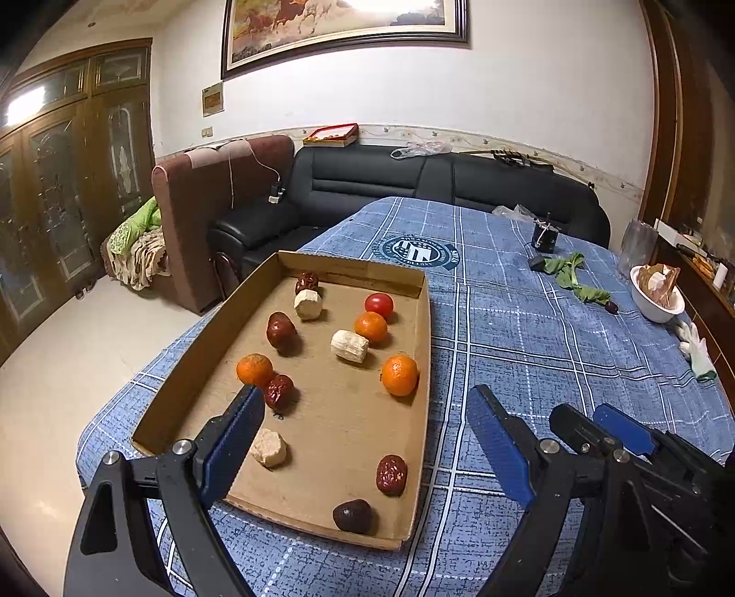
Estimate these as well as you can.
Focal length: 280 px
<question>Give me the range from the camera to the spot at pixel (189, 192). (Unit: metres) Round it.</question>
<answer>1.12</answer>
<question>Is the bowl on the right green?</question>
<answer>White</answer>
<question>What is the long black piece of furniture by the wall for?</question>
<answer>Sitting on</answer>
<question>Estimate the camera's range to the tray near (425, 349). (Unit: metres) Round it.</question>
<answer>0.26</answer>
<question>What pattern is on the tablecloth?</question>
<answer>White checked lines</answer>
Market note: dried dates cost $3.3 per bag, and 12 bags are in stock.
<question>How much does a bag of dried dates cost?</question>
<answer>A bag of dried dates costs $3.3.</answer>
